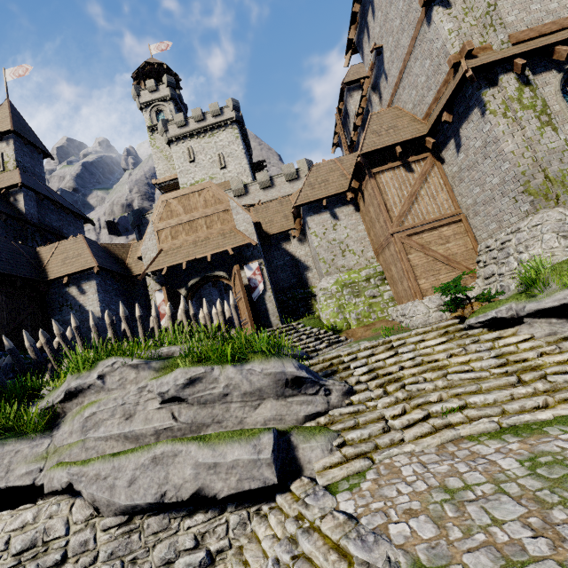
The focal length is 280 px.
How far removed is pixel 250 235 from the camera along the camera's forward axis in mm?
15391

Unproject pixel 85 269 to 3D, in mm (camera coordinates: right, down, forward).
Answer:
(-10640, -786, 15234)

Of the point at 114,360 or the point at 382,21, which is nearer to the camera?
the point at 114,360

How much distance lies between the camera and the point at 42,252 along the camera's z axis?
17.4 m

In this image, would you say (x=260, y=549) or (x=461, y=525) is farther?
(x=260, y=549)

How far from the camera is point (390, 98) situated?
14844 millimetres

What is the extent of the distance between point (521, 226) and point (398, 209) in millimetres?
4243

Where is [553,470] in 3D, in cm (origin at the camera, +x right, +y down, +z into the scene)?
(402, 279, 423)

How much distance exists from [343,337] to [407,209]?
6070 mm

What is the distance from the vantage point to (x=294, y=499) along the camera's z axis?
5.68 m

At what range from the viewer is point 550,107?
29.9 ft

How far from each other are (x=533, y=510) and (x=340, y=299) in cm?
1053

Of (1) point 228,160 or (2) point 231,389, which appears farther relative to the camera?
(1) point 228,160

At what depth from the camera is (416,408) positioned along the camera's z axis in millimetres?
6945

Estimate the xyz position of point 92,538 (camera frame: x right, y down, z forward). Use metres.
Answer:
(-3.81, 5.07, 5.66)

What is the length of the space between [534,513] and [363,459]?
118 inches

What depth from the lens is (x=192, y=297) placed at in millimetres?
15445

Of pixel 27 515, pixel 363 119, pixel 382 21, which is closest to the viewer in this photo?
pixel 27 515

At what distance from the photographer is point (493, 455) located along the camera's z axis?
5078mm

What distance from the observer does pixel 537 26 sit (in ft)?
31.3

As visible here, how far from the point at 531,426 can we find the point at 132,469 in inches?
311

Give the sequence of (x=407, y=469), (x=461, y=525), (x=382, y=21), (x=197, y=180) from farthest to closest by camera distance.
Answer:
(x=197, y=180) > (x=382, y=21) > (x=407, y=469) > (x=461, y=525)

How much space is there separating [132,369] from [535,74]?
49.8 feet
